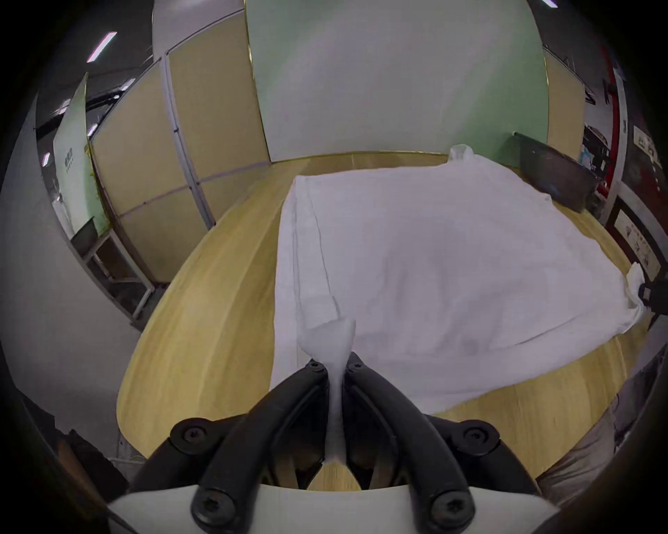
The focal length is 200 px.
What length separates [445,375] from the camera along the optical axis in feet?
0.360

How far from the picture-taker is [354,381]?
0.076m

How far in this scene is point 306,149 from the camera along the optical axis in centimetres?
59.3

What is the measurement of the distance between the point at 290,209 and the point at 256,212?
8.1 cm

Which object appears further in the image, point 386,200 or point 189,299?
point 386,200

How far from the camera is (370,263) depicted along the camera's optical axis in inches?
7.97

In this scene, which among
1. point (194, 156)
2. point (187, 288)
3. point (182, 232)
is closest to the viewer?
point (187, 288)

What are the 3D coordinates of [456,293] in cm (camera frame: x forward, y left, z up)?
(15.9, -11.2, -2.3)

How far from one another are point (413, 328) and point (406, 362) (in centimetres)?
3.1

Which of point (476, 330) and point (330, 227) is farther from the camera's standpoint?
point (330, 227)

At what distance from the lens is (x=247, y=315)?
7.10 inches

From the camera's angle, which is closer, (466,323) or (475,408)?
(475,408)

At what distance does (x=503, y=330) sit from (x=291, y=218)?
295 millimetres

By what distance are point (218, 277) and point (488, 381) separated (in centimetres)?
29.7

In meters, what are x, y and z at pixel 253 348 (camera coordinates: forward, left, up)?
(0.153, 0.070, -0.070)

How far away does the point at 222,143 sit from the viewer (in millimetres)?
568

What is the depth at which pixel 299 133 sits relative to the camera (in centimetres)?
55.4

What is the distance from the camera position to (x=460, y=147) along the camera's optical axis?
431 mm

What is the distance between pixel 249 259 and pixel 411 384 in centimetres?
22.7

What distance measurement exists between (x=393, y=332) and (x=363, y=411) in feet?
0.282

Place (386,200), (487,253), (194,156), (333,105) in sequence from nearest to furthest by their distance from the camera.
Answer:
(487,253), (386,200), (333,105), (194,156)

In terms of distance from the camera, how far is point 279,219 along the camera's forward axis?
310 mm

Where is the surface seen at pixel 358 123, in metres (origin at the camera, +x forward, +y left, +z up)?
(0.522, -0.077, 0.461)
